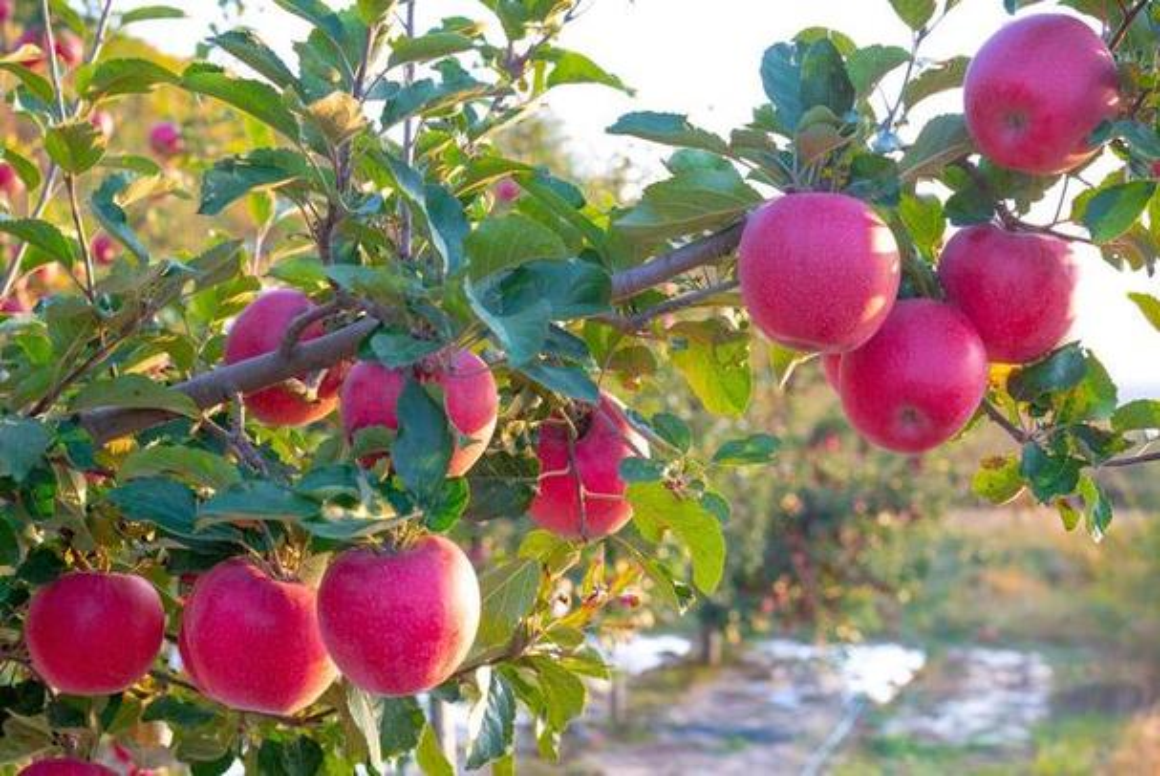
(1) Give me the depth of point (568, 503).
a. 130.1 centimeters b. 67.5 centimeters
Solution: a. 130.1 centimeters
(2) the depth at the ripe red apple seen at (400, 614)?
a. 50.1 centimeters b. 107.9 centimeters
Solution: b. 107.9 centimeters
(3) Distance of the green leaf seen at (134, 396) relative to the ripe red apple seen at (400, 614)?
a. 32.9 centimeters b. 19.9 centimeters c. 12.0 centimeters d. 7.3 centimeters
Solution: b. 19.9 centimeters
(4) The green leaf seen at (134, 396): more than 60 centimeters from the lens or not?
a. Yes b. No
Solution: a. Yes
